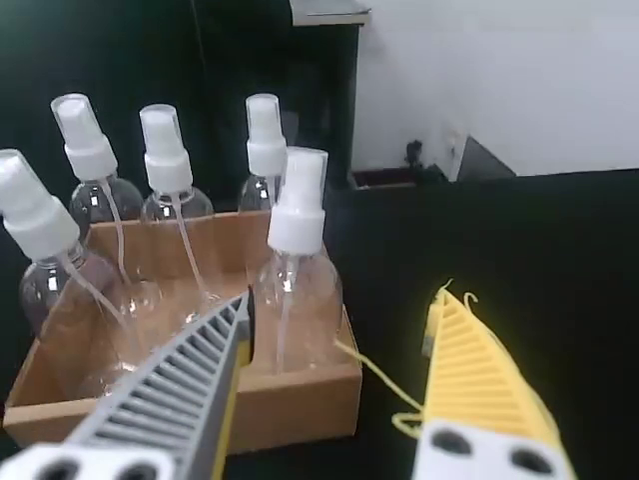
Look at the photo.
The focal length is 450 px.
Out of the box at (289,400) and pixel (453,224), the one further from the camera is pixel (453,224).
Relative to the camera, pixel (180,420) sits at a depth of 8.5 cm.
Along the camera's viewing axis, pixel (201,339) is 10.7 cm out.
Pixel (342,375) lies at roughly 21.1 cm from the camera.
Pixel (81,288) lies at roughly 20.4 cm from the camera.
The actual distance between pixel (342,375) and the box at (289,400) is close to 2.9 cm.
